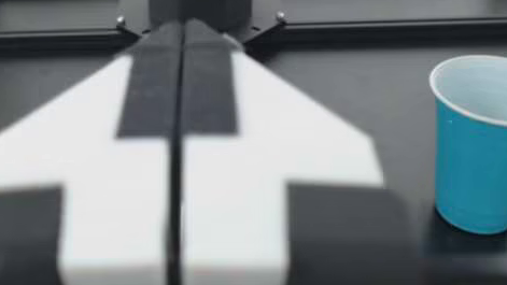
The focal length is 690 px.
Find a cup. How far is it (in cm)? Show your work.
Pixel: (478, 143)
Edge pixels: (474, 55), (474, 233)
Apparent size = 233 - 55 = 178 px
True size ≈ 14.1 cm
Distance from the camera = focal length · true size / apparent size = 690 · 14.1 / 178 = 54.7 cm
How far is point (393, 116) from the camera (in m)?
0.68
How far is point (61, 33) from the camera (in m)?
0.83
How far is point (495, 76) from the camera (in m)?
0.55
